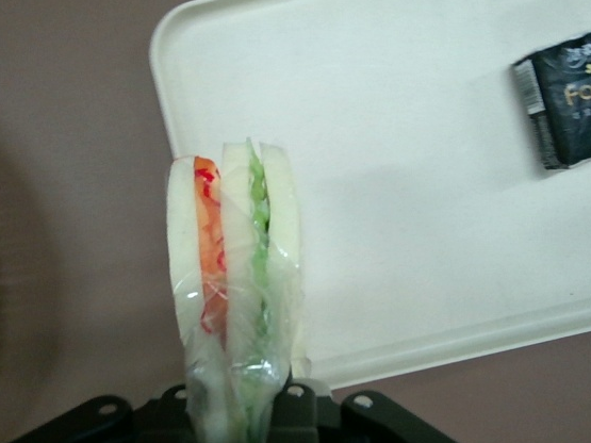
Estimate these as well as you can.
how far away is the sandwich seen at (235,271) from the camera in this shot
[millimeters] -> About 126 mm
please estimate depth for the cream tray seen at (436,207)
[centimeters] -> About 27.4 cm
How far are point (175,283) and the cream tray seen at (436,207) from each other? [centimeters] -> About 20.0 cm
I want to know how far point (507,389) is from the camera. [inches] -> About 11.2 in
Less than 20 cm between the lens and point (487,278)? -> No
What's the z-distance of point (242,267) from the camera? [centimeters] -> About 12.7 cm
